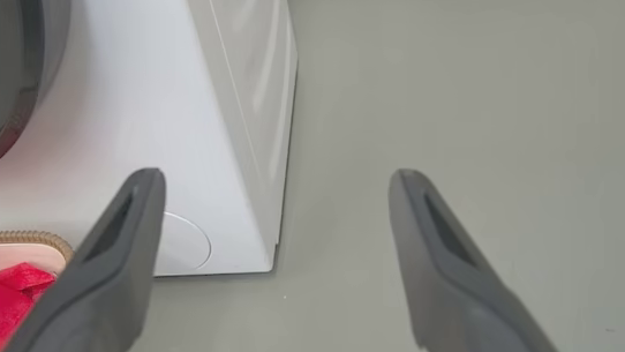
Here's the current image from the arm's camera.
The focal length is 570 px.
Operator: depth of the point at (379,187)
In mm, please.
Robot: about 641 mm
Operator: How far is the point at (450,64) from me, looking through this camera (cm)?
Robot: about 78.3 cm
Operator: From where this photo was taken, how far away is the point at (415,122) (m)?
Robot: about 0.708 m
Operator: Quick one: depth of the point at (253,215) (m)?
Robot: about 0.503 m
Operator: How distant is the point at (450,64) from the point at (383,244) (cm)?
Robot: about 31.9 cm
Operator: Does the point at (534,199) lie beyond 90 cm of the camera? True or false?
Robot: false
